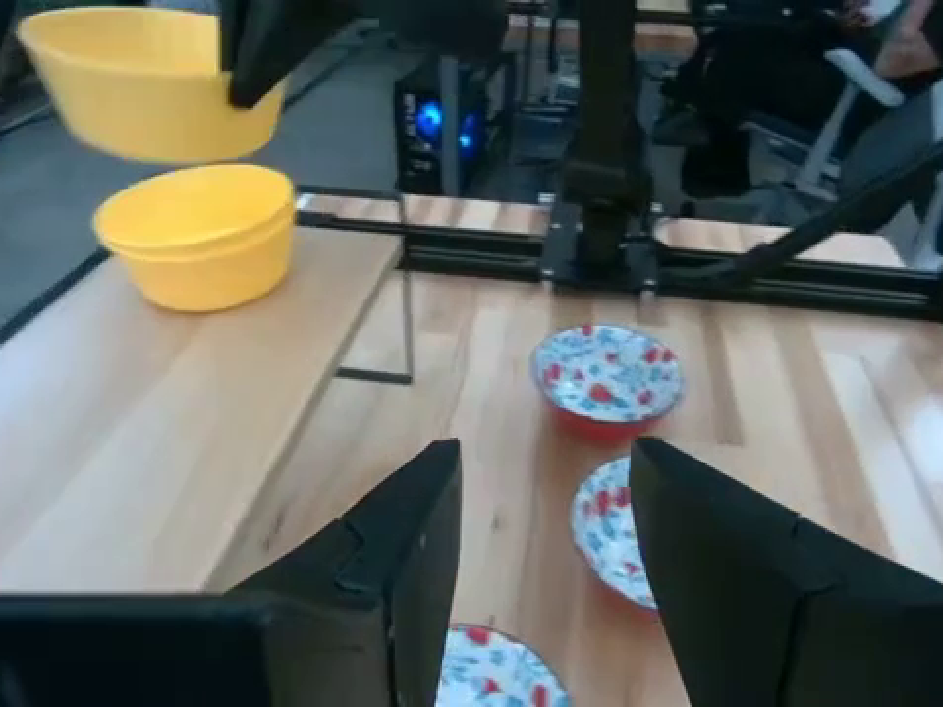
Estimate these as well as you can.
**Question:** To get my fingers lined up with the yellow bowl at 120,87, which way and how far do I move sideways?
(A) left: 17 cm
(B) right: 17 cm
**Answer:** (A) left: 17 cm

**Question:** To center the gripper's aim on the yellow bowl at 120,87, which vertical direction in the camera picture?
(A) up
(B) down
**Answer:** (A) up

**Question:** How far ahead of the fingertips, along the approach axis, is the yellow bowl at 120,87?
(A) 2 cm
(B) 19 cm
(C) 4 cm
(D) 9 cm
**Answer:** (B) 19 cm

